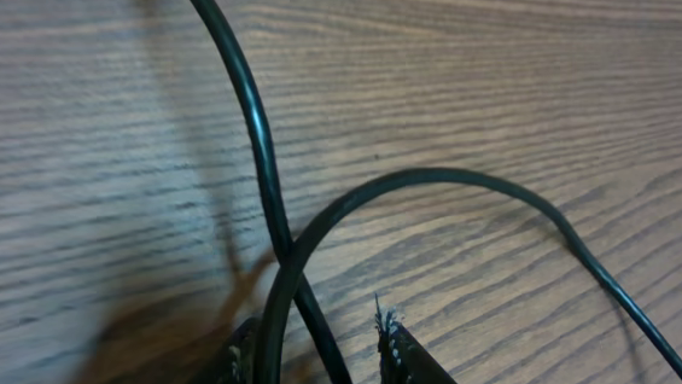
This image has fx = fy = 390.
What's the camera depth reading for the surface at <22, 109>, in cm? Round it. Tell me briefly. Close to 11cm.
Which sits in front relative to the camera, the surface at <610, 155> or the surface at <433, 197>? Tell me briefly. The surface at <433, 197> is in front.
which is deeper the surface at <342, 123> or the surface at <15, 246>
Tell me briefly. Probably the surface at <342, 123>.
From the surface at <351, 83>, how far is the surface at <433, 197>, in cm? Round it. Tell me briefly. Roughly 5cm in a straight line.
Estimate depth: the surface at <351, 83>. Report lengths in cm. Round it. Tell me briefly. That's 15cm.
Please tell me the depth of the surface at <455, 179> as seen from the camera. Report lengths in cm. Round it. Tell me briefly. It's about 16cm away.
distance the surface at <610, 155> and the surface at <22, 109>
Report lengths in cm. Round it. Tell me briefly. Straight line: 24cm.
